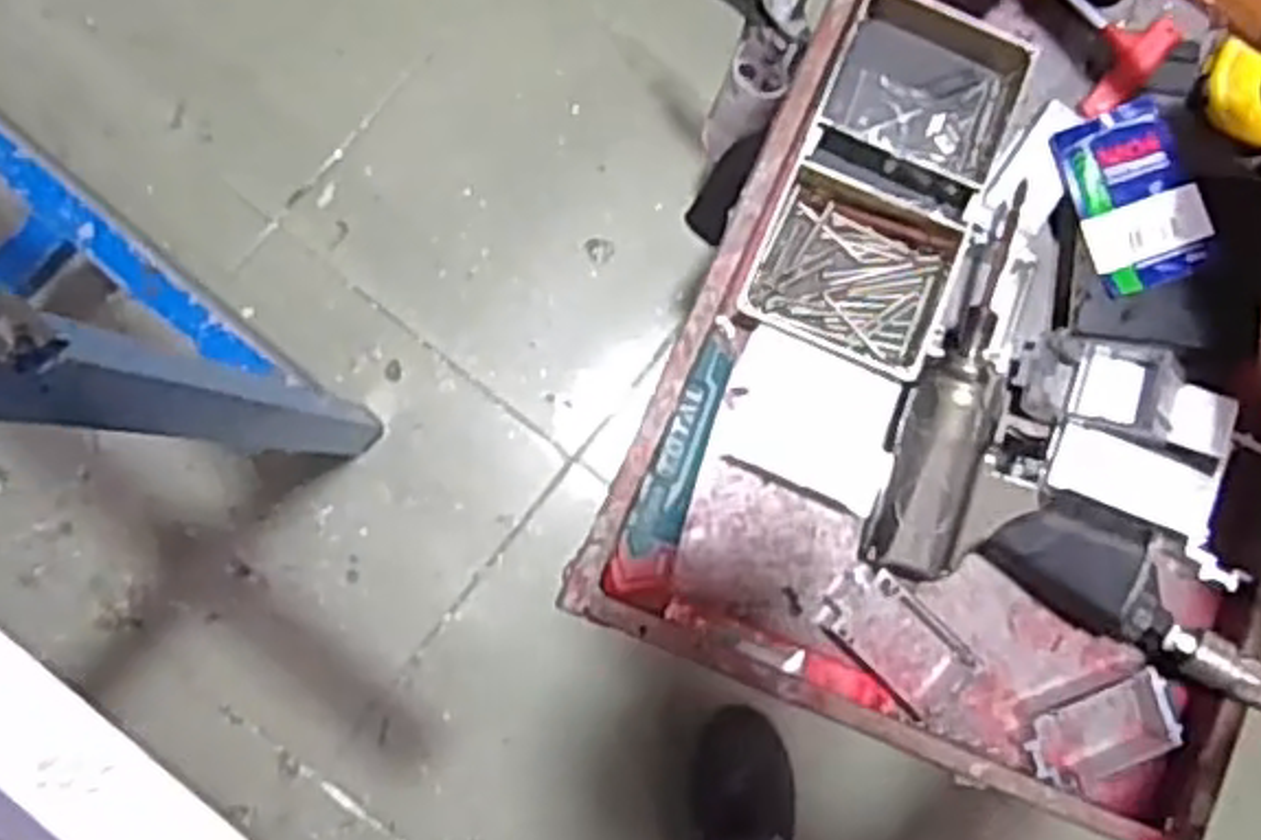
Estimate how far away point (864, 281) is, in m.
0.66
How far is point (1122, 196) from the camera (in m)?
0.67
